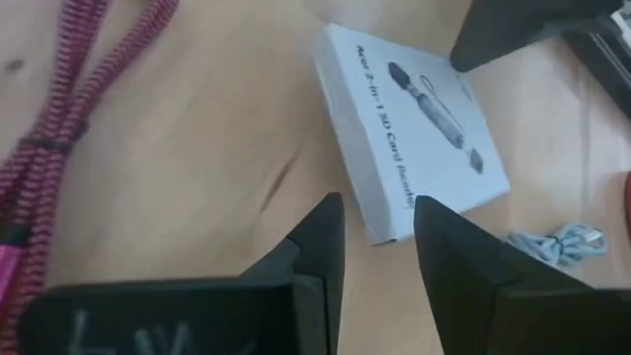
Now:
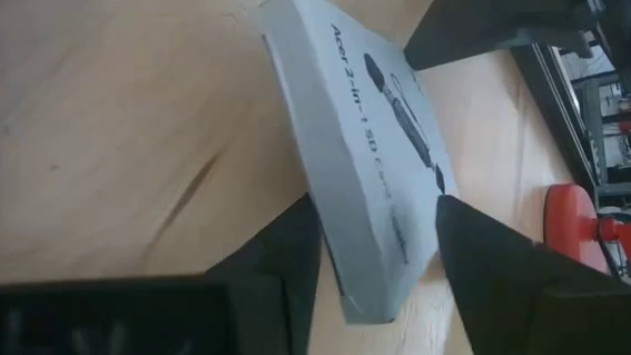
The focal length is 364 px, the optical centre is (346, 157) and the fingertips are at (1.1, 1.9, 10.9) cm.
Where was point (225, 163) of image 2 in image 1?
[300, 162]
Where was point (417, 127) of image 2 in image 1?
[448, 115]
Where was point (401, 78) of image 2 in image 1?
[436, 79]
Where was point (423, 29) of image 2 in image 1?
[463, 37]
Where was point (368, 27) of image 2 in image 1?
[403, 44]
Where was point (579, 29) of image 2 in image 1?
[597, 15]
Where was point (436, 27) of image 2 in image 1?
[473, 33]
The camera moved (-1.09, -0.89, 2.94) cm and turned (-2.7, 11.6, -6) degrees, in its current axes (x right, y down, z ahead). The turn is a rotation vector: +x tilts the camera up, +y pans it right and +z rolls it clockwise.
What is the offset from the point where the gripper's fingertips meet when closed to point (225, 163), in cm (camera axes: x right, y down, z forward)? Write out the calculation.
In image 1: (300, 162)
Lens distortion: small
Corrected for the turn = (300, 162) rotated by (2.7, -11.6, 6) degrees = (223, 136)
Shift in y = 136 − 163 = -27 px
Pixels from centre = 136 − 157 = -21 px
Depth = (focal length × move down − pixels from centre × move ahead) / shift = (364 × (-0.89) − (-21) × 2.94) / (-27) = (-323.96 − (-61.74)) / (-27) = -262.22 / (-27) = 9.7 cm
Right of the camera = (x − centre x) × depth / focal length = (225 − 346) × 9.7 / 364 = -3.2 cm
Down from the camera = (y − centre y) × depth / focal length = (163 − 157) × 9.7 / 364 = 0.2 cm
Offset = (right, down, depth) − fingertips = (-3.2, 0.2, 9.7) − (1.1, 1.9, 10.9) = (-4.3, -1.7, -1.2) cm
Between the fingers? no
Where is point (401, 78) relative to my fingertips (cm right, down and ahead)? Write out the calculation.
In image 1: (436, 79)
Lens distortion: small
Corrected for the turn = (436, 79) rotated by (2.7, -11.6, 6) degrees = (370, 69)
Shift in x = 370 − 401 = -31 px
Pixels from centre = 370 − 346 = 24 px
Depth = (focal length × move right − pixels from centre × move ahead) / shift = (364 × (-1.09) − 24 × 2.94) / (-31) = (-396.76 − 70.56) / (-31) = -467.32 / (-31) = 15.1 cm
Right of the camera = (x − centre x) × depth / focal length = (401 − 346) × 15.1 / 364 = 2.3 cm
Down from the camera = (y − centre y) × depth / focal length = (78 − 157) × 15.1 / 364 = -3.3 cm
Offset = (right, down, depth) − fingertips = (2.3, -3.3, 15.1) − (1.1, 1.9, 10.9) = (1.2, -5.2, 4.2) cm
Between the fingers? no
